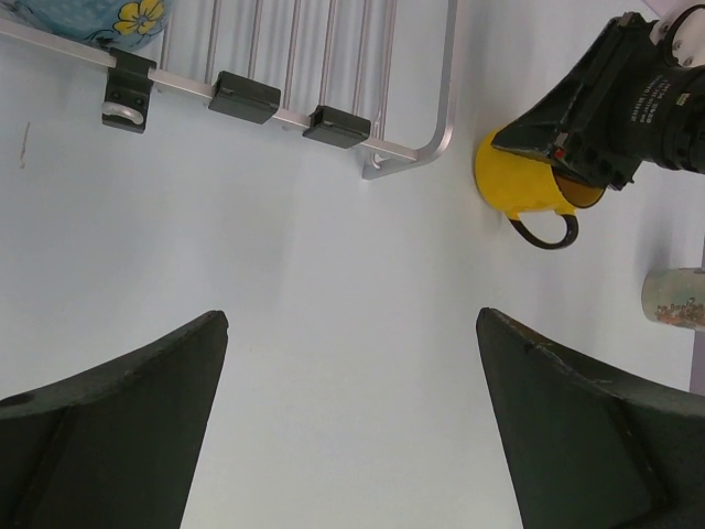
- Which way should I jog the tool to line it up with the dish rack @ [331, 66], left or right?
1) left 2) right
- 1)
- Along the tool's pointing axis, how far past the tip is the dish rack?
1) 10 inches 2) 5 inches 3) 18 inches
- 1)
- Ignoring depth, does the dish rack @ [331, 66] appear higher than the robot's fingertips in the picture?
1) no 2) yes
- 2)
